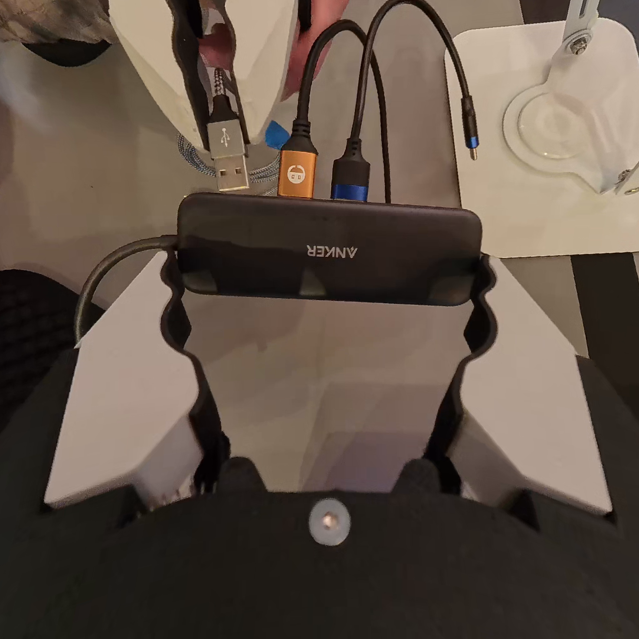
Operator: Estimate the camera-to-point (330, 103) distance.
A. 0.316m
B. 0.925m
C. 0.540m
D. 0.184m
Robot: A. 0.316m
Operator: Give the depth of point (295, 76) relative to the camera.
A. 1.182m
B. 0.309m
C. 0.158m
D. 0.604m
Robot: C. 0.158m
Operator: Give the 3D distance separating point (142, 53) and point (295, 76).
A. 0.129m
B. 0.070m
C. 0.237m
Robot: B. 0.070m
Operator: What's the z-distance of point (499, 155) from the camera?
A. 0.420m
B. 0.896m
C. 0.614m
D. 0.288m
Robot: D. 0.288m
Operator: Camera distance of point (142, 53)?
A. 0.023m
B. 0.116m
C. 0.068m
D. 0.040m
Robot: B. 0.116m
